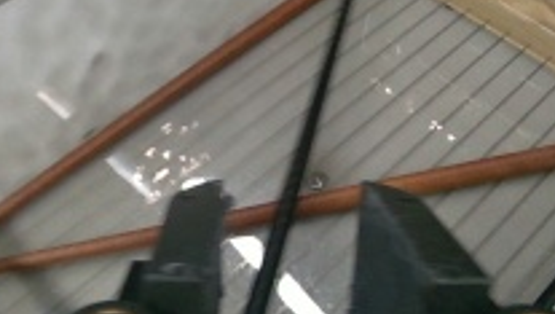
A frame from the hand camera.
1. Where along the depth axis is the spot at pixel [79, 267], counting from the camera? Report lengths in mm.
192 millimetres
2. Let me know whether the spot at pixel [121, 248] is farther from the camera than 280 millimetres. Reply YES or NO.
NO
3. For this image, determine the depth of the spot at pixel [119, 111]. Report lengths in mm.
223 millimetres
